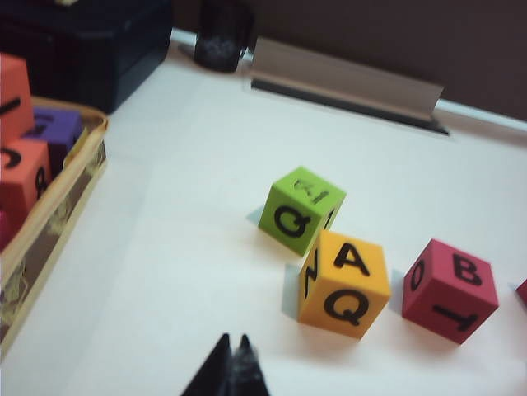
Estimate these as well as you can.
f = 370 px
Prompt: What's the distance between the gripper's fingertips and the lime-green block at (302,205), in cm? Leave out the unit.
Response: 22.0

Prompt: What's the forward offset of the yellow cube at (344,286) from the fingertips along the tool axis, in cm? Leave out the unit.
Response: 12.7

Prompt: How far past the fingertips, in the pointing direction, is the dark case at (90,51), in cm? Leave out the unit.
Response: 33.0

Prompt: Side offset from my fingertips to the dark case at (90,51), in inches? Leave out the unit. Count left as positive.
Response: 6.8

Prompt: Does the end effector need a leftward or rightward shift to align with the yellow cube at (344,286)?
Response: right

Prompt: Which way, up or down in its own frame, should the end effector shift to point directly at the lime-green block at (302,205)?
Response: down

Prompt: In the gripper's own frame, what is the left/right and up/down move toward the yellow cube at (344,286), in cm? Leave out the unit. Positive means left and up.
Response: (-5.8, -9.4)

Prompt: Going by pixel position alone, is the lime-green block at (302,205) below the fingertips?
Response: no

